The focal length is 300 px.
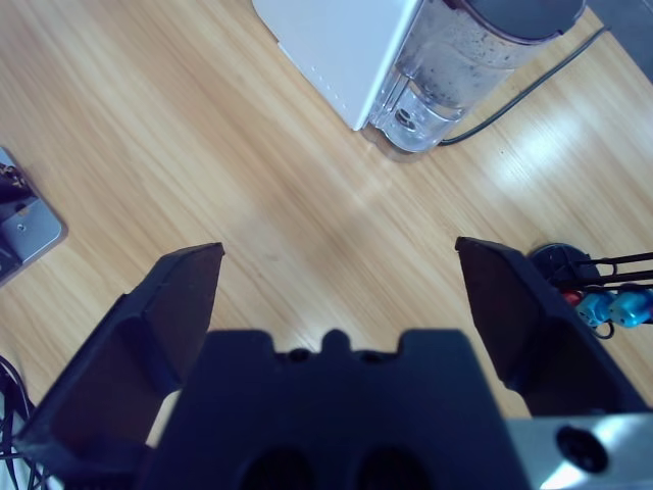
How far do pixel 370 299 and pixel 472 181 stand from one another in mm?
179

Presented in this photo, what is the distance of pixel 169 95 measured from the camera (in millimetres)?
295

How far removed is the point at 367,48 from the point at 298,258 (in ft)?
0.60

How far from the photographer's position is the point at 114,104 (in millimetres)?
285

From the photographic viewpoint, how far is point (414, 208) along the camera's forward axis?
0.32 metres

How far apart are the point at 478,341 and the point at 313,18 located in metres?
0.34

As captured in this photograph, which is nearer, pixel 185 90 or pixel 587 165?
pixel 185 90

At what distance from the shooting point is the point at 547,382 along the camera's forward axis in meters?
0.07

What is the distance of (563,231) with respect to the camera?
13.88 inches

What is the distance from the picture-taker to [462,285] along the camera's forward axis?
32.2 cm

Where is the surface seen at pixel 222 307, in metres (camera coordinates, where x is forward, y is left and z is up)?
(0.277, 0.103, -0.044)

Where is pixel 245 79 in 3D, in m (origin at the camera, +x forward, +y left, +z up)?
(0.311, 0.093, 0.186)

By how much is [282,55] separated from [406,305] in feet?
0.96

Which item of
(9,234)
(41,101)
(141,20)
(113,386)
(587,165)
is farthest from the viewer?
(587,165)

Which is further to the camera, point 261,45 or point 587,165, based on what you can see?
point 587,165

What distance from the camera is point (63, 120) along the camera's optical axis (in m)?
0.27

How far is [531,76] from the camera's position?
0.38 metres
